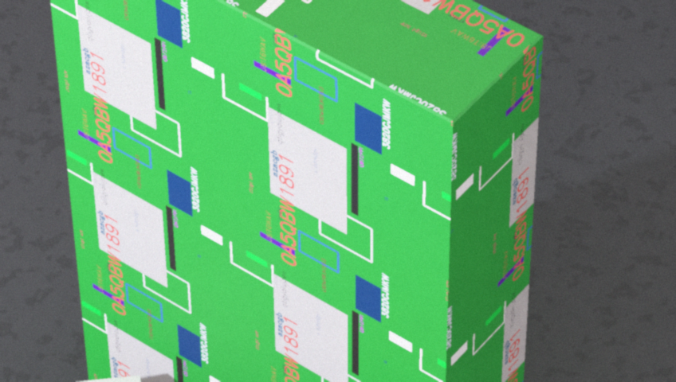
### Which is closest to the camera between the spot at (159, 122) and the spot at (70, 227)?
spot at (159, 122)

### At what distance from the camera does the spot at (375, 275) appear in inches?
44.6

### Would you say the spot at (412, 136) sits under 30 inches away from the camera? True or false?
False

